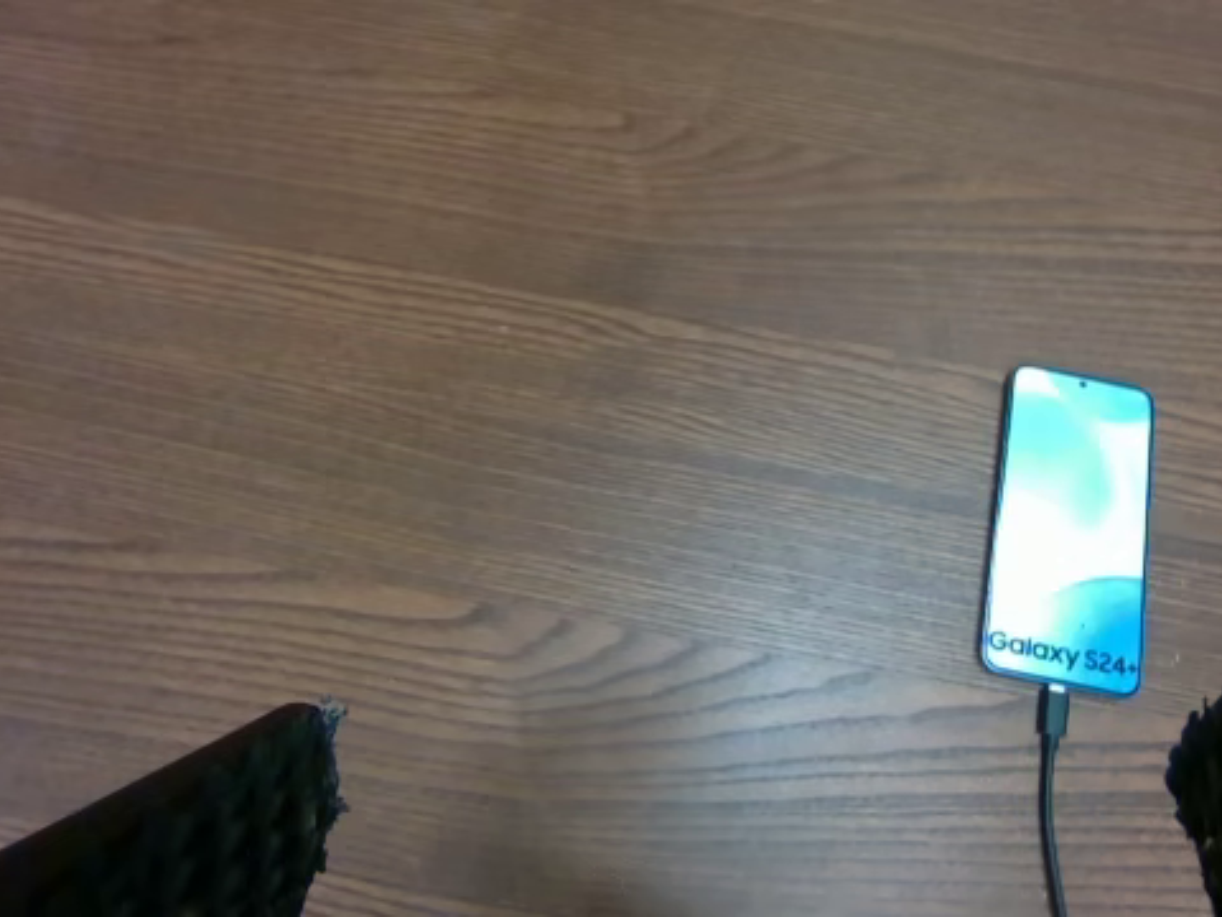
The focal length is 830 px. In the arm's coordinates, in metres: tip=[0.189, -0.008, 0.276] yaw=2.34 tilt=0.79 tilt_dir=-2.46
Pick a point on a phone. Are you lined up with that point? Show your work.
Phone: at (1070, 528)
Where the gripper would land if lowered straight down: (675, 745)
Offset right in the picture: about 0.189 m
Offset up in the picture: about 0.101 m
Picture right, in the arm's axes = (cos(yaw), sin(yaw)) = (cos(2.34), sin(2.34)) = (-0.696, 0.718)
Picture up, in the arm's axes = (-sin(yaw), cos(yaw)) = (-0.718, -0.696)
Move = offset right * picture right + offset up * picture up = 0.189 * (-0.696, 0.718) + 0.101 * (-0.718, -0.696) = (-0.204, 0.065) m
Target = tip + move = (0.189, -0.008) + (-0.204, 0.065) = (-0.015, 0.057) m
Length of the move = sqrt((-0.204)^2 + 0.065^2) = 0.214 m
Lined up (within 0.02 m)? 0.214 >= 0.02, so no
